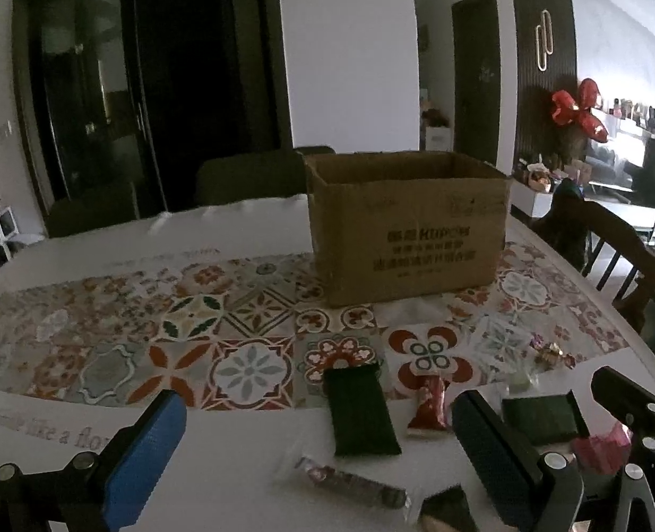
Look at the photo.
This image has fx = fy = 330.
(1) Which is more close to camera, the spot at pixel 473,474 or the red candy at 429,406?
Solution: The spot at pixel 473,474.
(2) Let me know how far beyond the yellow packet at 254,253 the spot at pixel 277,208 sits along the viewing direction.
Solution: The camera can't see the yellow packet from here.
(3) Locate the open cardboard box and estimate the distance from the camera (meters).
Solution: 408,226, 0.337 metres
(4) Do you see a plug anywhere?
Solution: No.
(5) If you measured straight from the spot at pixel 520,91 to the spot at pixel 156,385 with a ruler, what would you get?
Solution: 2.788 metres.
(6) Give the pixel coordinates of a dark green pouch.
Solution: 361,417
